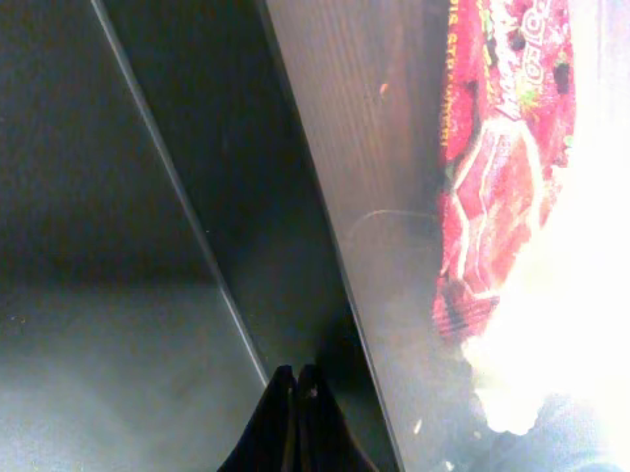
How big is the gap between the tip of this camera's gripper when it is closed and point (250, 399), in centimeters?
3.1

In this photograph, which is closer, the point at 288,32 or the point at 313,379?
the point at 313,379

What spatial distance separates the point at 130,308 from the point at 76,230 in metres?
0.022

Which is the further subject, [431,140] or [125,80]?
[431,140]

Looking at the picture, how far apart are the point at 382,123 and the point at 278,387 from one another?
0.084 metres

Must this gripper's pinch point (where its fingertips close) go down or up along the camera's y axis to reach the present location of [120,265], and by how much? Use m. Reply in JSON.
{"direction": "up", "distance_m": 0.027}

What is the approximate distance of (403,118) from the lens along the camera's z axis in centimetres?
13.3

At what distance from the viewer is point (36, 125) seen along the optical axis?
0.080 meters

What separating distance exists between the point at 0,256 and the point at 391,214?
10.4 cm

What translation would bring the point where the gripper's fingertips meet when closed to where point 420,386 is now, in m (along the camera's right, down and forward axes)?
(0.044, 0.023, 0.067)

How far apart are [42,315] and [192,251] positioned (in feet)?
0.112

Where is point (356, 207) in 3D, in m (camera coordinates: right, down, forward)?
(0.012, -0.008, 0.129)

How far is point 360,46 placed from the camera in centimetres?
11.9

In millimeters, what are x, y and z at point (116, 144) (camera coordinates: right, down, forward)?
(-42, -19, 89)

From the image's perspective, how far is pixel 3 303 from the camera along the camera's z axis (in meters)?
0.084

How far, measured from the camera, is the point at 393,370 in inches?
6.01

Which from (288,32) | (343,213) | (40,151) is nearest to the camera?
(40,151)

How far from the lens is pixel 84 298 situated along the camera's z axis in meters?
0.092

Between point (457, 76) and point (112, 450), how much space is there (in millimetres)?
138

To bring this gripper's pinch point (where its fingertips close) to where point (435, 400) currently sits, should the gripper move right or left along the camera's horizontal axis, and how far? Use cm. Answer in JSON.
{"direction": "right", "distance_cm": 5.1}

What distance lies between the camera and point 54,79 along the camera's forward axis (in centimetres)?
8.1

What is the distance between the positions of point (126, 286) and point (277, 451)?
0.179 feet

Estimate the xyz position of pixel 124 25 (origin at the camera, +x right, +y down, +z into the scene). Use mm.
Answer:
(-39, -43, 86)

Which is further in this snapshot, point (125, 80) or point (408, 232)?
point (408, 232)

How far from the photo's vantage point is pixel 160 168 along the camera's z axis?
0.095 m

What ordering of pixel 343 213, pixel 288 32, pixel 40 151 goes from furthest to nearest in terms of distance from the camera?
1. pixel 343 213
2. pixel 288 32
3. pixel 40 151

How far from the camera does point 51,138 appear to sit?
0.082m
